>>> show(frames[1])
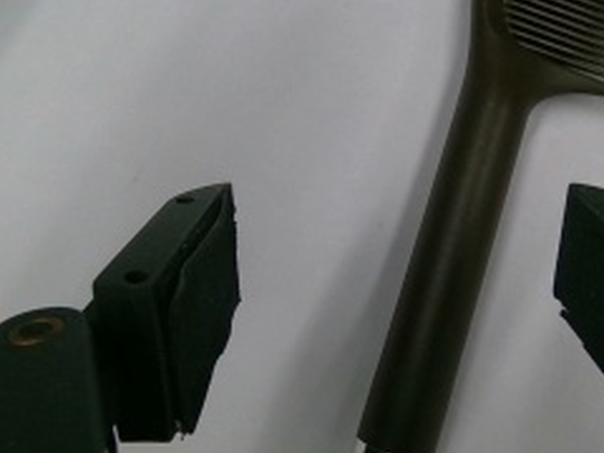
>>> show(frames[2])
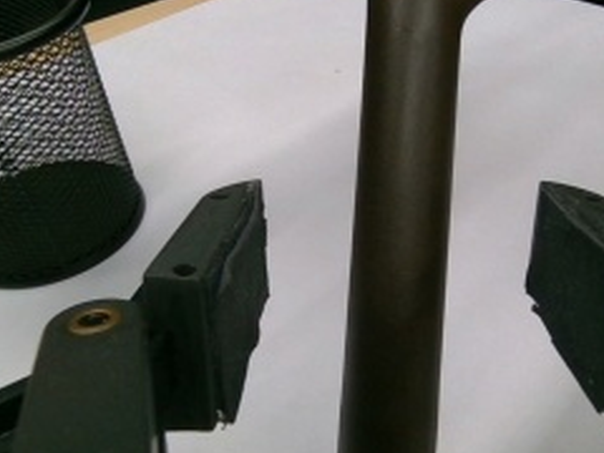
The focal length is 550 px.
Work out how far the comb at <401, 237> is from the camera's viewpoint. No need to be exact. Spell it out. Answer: Four inches.
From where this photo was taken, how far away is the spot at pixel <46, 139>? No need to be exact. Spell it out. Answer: Eight inches.
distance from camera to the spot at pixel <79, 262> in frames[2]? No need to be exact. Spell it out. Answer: Nine inches.
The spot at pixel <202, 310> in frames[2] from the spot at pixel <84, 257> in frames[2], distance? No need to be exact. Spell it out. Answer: Seven inches.
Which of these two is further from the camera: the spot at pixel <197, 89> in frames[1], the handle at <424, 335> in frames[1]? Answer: The spot at pixel <197, 89> in frames[1].
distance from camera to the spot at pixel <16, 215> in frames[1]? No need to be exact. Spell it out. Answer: Six inches.
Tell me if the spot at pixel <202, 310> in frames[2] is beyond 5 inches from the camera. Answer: No.
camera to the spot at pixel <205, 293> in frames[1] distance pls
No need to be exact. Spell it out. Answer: Four inches.
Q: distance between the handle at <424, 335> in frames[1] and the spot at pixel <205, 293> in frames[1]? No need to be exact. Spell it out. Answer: Two inches.
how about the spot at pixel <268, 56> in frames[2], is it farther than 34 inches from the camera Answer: No.
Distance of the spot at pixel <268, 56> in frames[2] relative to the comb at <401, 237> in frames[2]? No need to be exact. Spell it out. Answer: Twelve inches.
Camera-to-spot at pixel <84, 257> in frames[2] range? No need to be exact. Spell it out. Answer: Nine inches.
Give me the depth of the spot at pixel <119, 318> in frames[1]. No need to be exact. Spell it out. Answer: Three inches.
